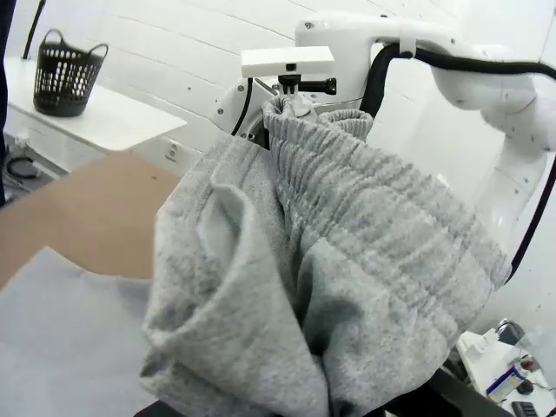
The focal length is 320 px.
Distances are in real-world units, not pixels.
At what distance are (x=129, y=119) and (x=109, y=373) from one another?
0.894m

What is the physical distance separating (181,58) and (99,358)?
156.6cm

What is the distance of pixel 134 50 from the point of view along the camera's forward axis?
1.454 m

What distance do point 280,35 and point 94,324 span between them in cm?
153.7

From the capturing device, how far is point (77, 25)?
1.384m

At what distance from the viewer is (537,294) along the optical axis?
166.4cm

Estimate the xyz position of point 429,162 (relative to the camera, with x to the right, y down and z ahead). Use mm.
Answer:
(860, -280, 1620)

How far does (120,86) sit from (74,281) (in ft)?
5.109

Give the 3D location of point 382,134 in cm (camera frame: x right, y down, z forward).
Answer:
(56.9, -42.3, 159.9)

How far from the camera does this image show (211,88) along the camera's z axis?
153.0cm

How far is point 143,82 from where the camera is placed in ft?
4.995

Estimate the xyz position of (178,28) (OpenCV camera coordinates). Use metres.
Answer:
(-0.524, -0.977, 1.409)

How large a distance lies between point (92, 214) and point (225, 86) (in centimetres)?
122.9

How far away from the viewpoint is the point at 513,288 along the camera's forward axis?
1.659m

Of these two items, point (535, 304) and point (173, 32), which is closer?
point (173, 32)

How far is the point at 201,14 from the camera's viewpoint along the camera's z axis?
1.381 meters

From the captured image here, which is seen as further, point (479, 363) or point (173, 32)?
point (173, 32)

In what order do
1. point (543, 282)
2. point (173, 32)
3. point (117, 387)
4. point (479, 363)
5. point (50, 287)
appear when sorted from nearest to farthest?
1. point (117, 387)
2. point (50, 287)
3. point (479, 363)
4. point (173, 32)
5. point (543, 282)

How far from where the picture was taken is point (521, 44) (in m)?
1.284

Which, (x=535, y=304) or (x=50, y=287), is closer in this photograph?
(x=50, y=287)

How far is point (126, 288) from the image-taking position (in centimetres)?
39.7

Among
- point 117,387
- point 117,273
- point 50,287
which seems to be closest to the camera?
point 117,387

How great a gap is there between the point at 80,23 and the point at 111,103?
983mm
